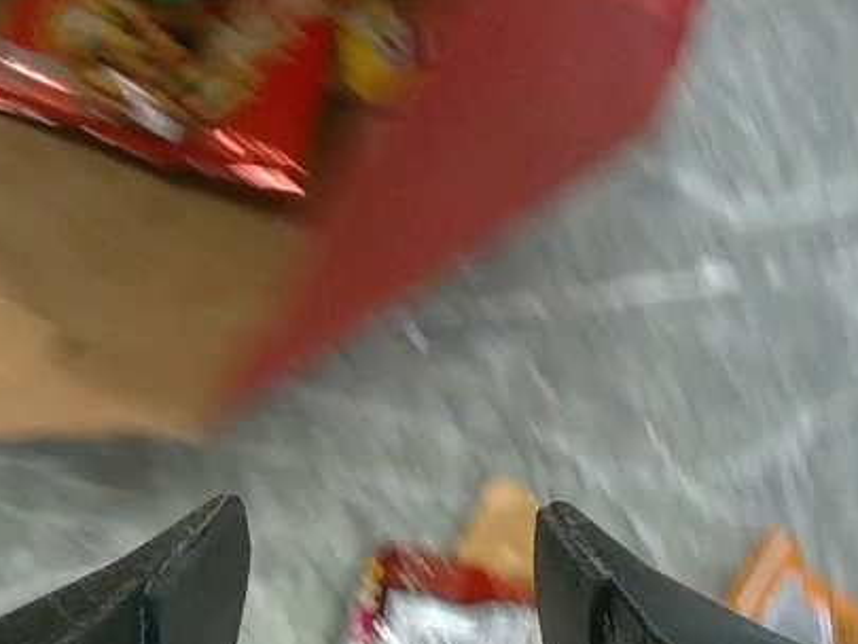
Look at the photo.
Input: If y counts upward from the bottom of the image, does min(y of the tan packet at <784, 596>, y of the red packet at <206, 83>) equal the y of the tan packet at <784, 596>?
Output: Yes
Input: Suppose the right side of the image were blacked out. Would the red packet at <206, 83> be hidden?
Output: No
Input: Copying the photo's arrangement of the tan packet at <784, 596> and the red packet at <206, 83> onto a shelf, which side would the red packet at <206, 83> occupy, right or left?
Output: Left
